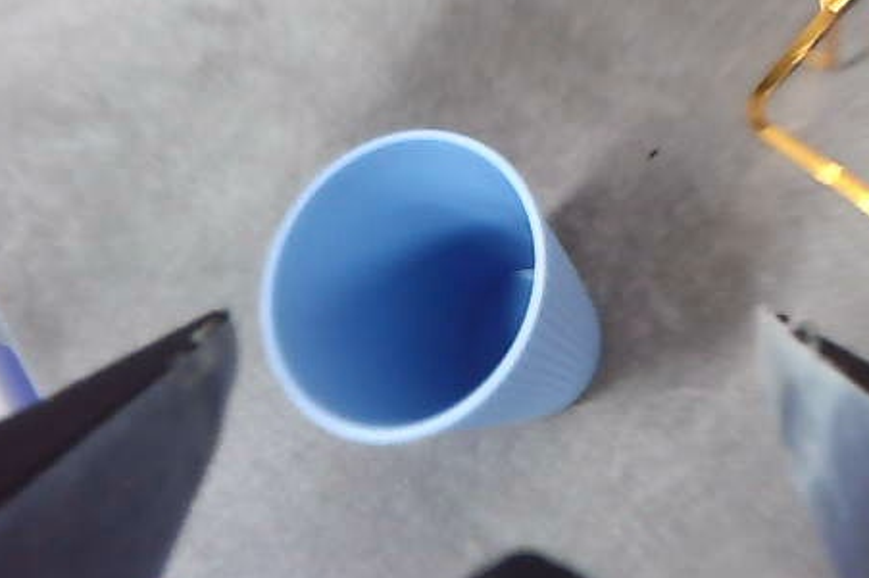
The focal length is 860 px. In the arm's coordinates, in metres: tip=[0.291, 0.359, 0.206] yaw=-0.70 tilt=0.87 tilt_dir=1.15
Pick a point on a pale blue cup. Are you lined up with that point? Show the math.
Pale blue cup: at (429, 312)
Spot straight below the gripper: (678, 469)
Gap right in the picture ≈ -0.078 m
Gap up in the picture ≈ 0.051 m
Picture right, in the arm's axes = (cos(yaw), sin(yaw)) = (cos(-0.70), sin(-0.70)) = (0.765, -0.644)
Picture up, in the arm's axes = (-sin(yaw), cos(yaw)) = (0.644, 0.765)
Move = gap right · picture right + gap up · picture up = -0.078 · (0.765, -0.644) + 0.051 · (0.644, 0.765) = (-0.027, 0.089) m
Target = tip + move = (0.291, 0.359) + (-0.027, 0.089) = (0.264, 0.448) m
Length of the move = √((-0.027)² + 0.089²) = 0.093 m
Lined up (within 0.02 m)? 0.093 ≥ 0.02, so no
